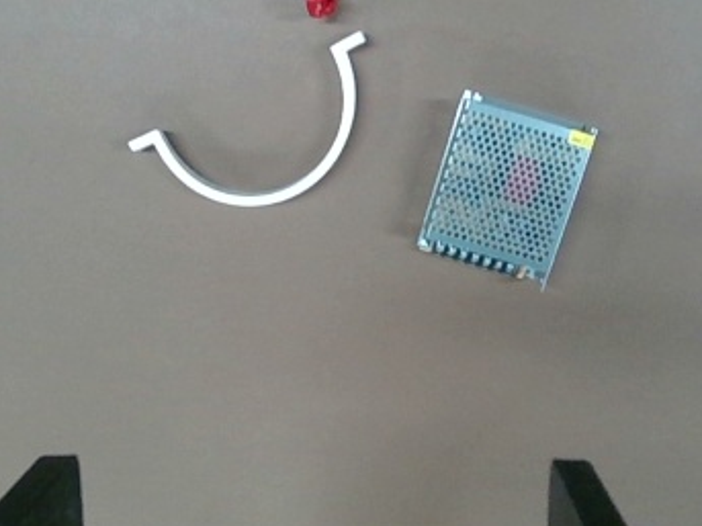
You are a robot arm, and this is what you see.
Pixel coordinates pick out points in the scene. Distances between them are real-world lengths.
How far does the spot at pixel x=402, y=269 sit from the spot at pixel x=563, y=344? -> 0.148 meters.
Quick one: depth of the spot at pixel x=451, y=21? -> 0.596 meters.
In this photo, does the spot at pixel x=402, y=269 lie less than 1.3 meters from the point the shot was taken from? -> Yep.
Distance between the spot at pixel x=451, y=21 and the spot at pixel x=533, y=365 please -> 0.286 meters.
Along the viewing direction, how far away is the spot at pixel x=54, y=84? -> 0.620 meters.
